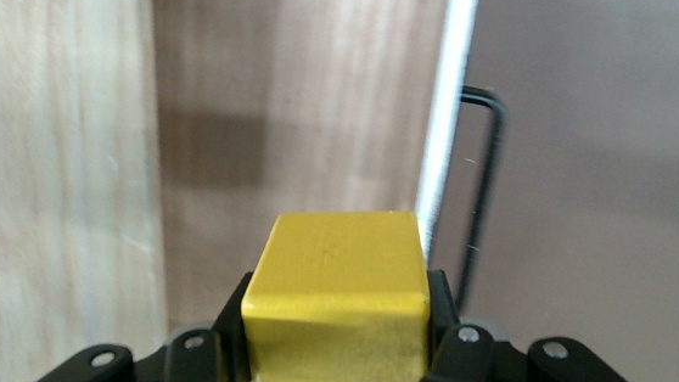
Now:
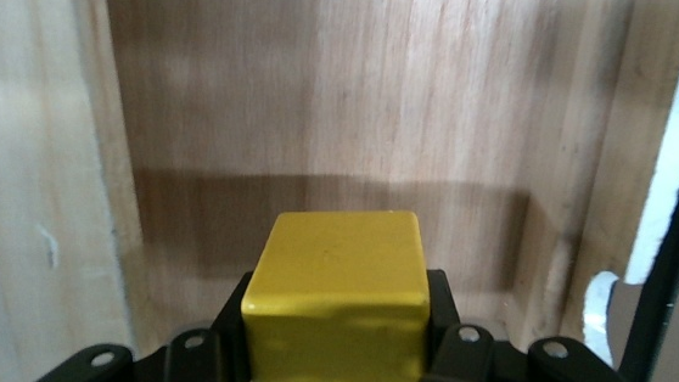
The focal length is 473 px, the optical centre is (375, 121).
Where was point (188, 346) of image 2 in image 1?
on the gripper
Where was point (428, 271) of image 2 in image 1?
on the gripper
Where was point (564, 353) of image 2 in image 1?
on the gripper
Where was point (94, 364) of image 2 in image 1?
on the gripper
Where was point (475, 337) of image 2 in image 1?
on the gripper
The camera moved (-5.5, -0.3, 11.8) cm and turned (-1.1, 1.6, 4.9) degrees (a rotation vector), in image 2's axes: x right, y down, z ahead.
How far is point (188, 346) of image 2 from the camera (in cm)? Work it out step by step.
Match in image 1: it moves with the camera, so can't triangulate
Estimated depth: about 11.2 cm
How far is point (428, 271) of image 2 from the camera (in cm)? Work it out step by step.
Match in image 1: it moves with the camera, so can't triangulate
Estimated depth: about 15.3 cm
